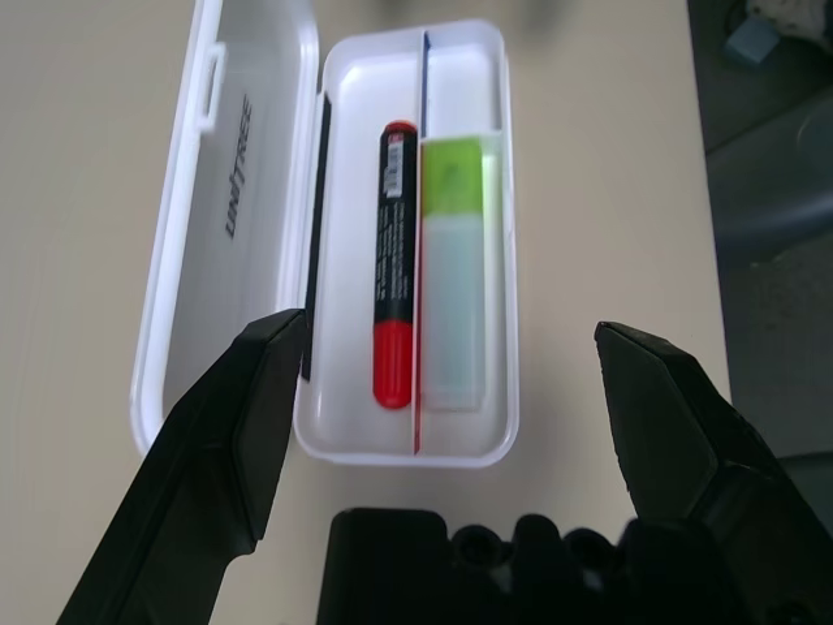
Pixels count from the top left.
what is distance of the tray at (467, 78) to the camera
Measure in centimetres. 24.5 centimetres
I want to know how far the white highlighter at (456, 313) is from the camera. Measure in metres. 0.211 metres
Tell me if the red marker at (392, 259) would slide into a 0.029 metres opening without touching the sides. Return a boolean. true
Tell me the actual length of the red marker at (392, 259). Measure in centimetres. 12.6 centimetres
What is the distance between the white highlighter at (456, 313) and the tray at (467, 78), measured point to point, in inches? 4.6 inches
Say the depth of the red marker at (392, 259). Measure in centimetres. 21.3 centimetres
